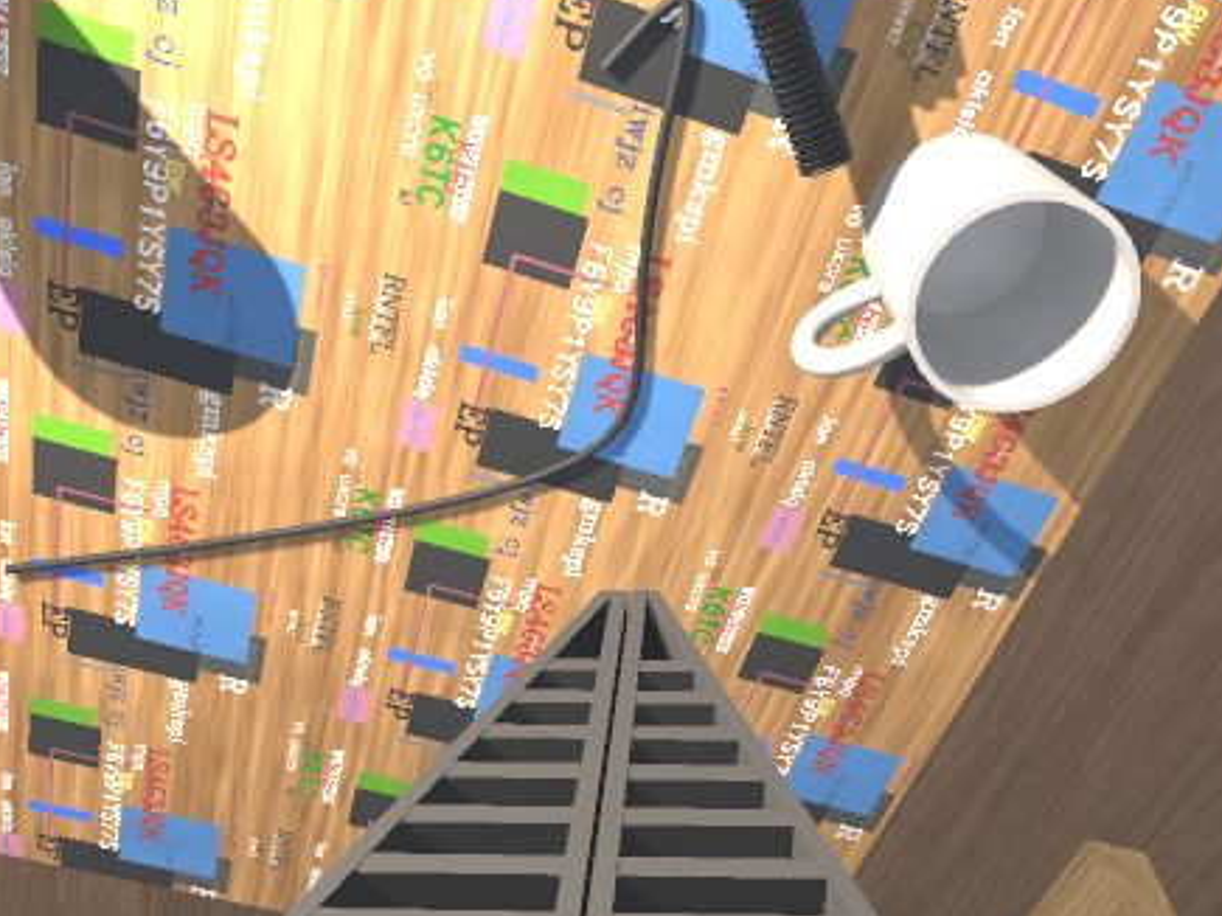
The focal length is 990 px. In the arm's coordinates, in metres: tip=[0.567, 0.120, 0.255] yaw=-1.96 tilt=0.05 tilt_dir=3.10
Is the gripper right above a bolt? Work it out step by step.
Bolt: pixel (771, 1)
Going straight down, the gripper lands at: (664, 187)
Gap right in the picture ≈ 0.035 m
Gap up in the picture ≈ 0.064 m
Picture right, in the arm's axes = (cos(yaw), sin(yaw)) = (cos(-1.96), sin(-1.96)) = (-0.379, -0.925)
Picture up, in the arm's axes = (-sin(yaw), cos(yaw)) = (0.925, -0.379)
Move = gap right · picture right + gap up · picture up = 0.035 · (-0.379, -0.925) + 0.064 · (0.925, -0.379) = (0.046, -0.057) m
Target = tip + move = (0.567, 0.120) + (0.046, -0.057) = (0.613, 0.063) m
Distance to move = √(0.046² + (-0.057)²) = 0.073 m
Lined up (within 0.02 m)? 0.073 ≥ 0.02, so no
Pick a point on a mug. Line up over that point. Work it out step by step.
Mug: pixel (990, 285)
Going straight down, the gripper lands at: (664, 187)
Gap right in the picture ≈ 0.125 m
Gap up in the picture ≈ -0.037 m
Picture right, in the arm's axes = (cos(yaw), sin(yaw)) = (cos(-1.96), sin(-1.96)) = (-0.379, -0.925)
Picture up, in the arm's axes = (-sin(yaw), cos(yaw)) = (0.925, -0.379)
Move = gap right · picture right + gap up · picture up = 0.125 · (-0.379, -0.925) + (-0.037) · (0.925, -0.379) = (-0.082, -0.102) m
Target = tip + move = (0.567, 0.120) + (-0.082, -0.102) = (0.485, 0.018) m
Distance to move = √((-0.082)² + (-0.102)²) = 0.131 m
Lined up before moving (within 0.02 m)? 0.131 ≥ 0.02, so no
